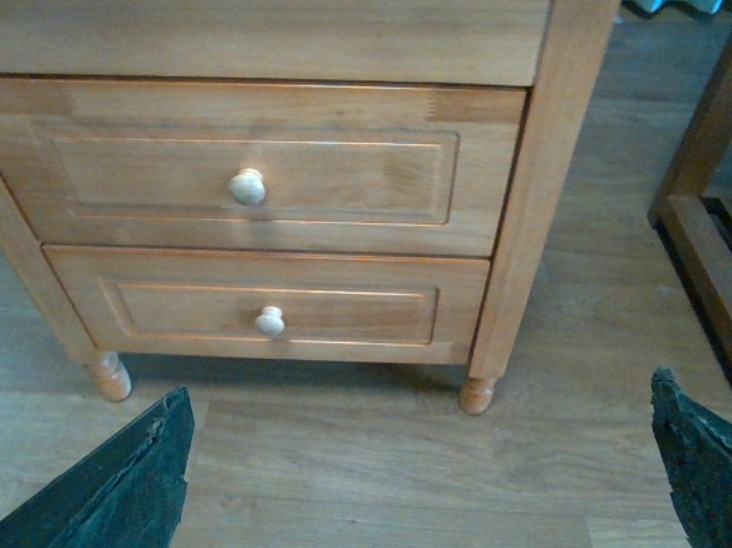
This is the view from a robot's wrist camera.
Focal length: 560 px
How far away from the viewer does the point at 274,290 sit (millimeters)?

Estimated at 484 millimeters.

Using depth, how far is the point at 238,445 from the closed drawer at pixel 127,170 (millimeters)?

Somewhere around 335 millimeters.

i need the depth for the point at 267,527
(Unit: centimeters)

Approximately 54.9 centimeters.

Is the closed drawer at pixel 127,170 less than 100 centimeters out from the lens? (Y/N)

Y

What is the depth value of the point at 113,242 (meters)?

Maybe 0.451 meters.

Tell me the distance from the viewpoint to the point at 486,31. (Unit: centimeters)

Looks like 32.1 centimeters.

